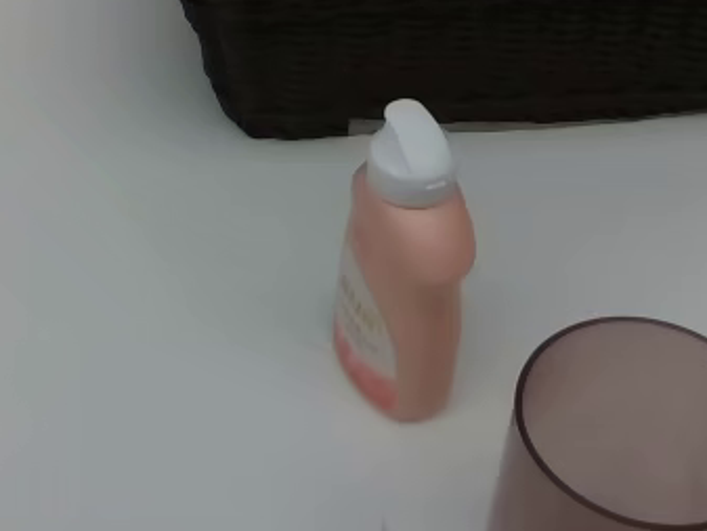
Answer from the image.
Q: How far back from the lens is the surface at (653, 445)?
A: The distance from the camera to the surface at (653, 445) is 40.0 cm.
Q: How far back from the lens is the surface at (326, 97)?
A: The distance from the camera to the surface at (326, 97) is 54.0 cm.
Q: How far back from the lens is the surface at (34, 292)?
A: The distance from the camera to the surface at (34, 292) is 49.4 cm.
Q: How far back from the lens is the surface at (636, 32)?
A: The distance from the camera to the surface at (636, 32) is 52.8 cm.
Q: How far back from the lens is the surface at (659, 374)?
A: The distance from the camera to the surface at (659, 374) is 38.3 cm.
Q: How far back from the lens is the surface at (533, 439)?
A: The distance from the camera to the surface at (533, 439) is 38.8 cm.
